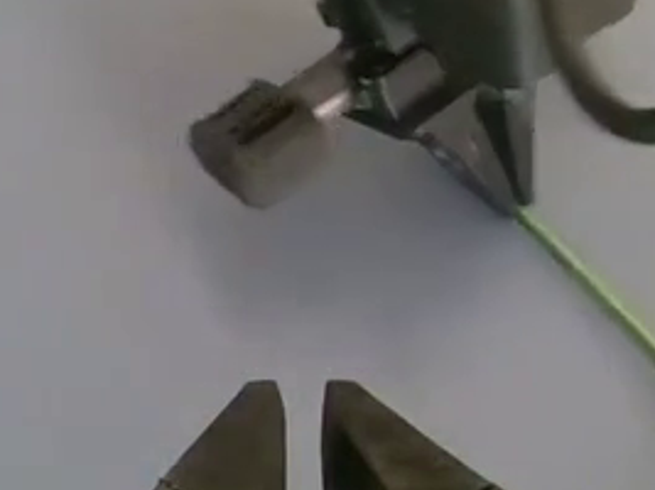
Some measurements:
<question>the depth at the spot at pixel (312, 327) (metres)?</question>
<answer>Looks like 0.305 metres.</answer>
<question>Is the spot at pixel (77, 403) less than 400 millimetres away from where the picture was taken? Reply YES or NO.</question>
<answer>YES</answer>
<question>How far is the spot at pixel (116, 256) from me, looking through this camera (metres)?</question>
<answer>It's 0.319 metres away.</answer>
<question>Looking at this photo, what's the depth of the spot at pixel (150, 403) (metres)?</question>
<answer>Around 0.293 metres.</answer>
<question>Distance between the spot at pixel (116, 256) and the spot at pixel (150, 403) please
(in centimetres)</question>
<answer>It's about 6.5 centimetres.</answer>
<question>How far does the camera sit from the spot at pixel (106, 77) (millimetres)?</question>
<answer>I'd say 359 millimetres.</answer>
